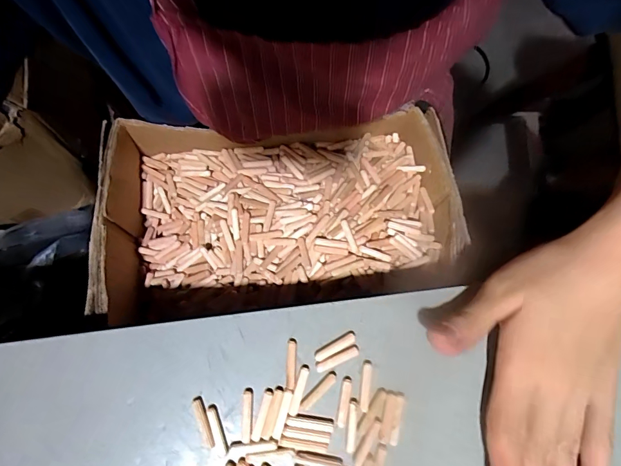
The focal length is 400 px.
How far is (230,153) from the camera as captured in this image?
0.383 metres

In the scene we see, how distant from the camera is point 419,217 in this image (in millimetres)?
385

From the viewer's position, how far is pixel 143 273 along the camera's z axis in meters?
0.377

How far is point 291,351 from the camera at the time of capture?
0.260m

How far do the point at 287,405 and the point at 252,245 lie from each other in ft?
0.459

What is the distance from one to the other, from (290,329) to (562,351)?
0.542 ft

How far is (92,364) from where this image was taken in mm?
258

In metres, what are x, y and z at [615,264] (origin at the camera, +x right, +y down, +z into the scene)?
(0.182, 0.019, 0.246)

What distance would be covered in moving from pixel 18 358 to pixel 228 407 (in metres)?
0.144

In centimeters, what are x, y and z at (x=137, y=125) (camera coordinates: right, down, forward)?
(-15.3, -9.5, 34.2)

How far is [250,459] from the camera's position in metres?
0.243

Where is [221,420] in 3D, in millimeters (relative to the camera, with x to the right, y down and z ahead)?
(-57, 119, 250)

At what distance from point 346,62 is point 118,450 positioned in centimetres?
27.8

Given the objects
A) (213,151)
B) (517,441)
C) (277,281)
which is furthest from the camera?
(213,151)

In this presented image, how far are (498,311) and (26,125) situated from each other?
1.787 feet

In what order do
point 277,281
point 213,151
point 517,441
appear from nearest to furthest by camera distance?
1. point 517,441
2. point 277,281
3. point 213,151

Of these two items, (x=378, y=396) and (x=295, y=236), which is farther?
(x=295, y=236)

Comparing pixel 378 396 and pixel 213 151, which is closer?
pixel 378 396

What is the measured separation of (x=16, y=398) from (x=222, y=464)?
139mm

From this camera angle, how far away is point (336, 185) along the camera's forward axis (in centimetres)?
36.7

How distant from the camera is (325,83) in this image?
264mm

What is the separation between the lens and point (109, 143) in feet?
1.077

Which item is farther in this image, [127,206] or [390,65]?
[127,206]
